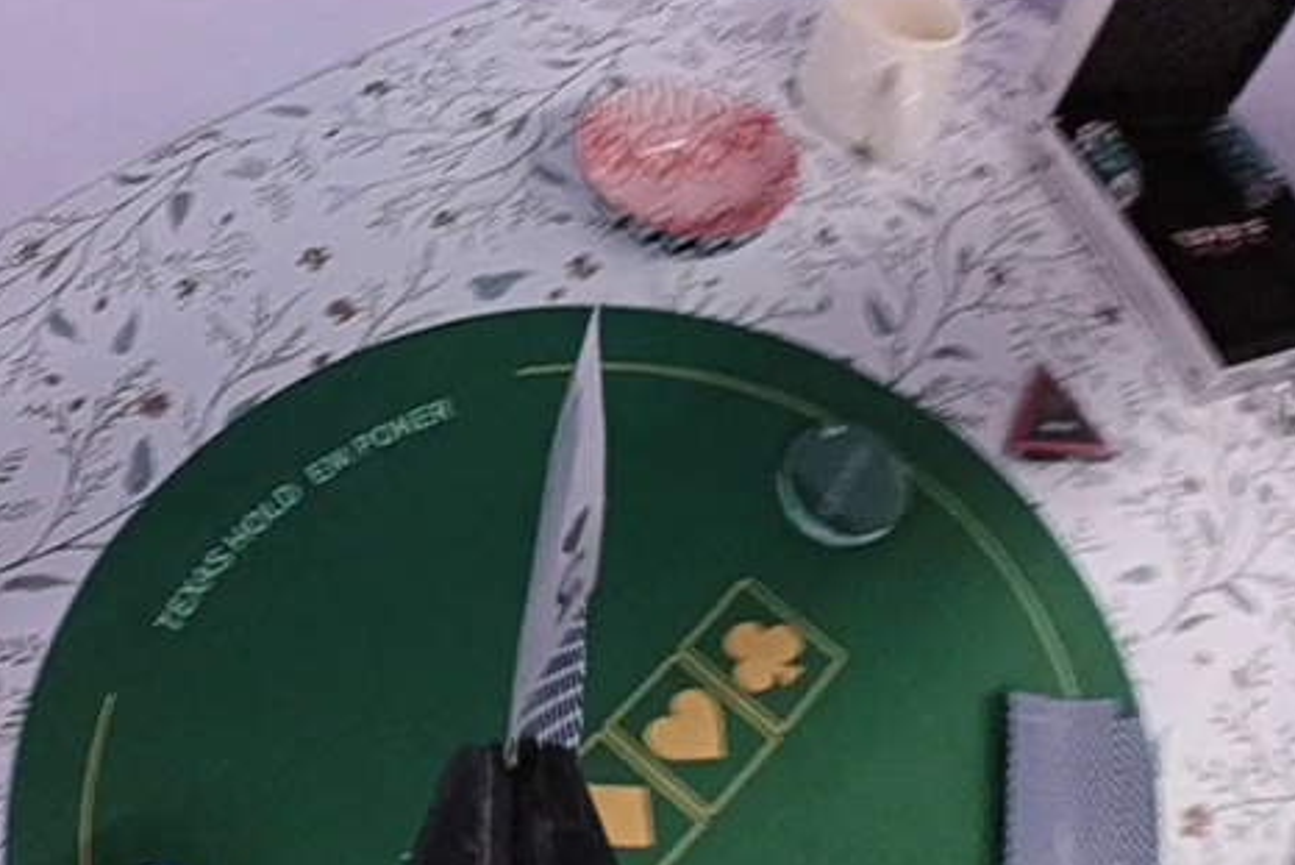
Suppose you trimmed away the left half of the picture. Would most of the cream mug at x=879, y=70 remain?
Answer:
yes
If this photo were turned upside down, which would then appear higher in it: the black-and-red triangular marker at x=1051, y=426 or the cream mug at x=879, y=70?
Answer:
the black-and-red triangular marker
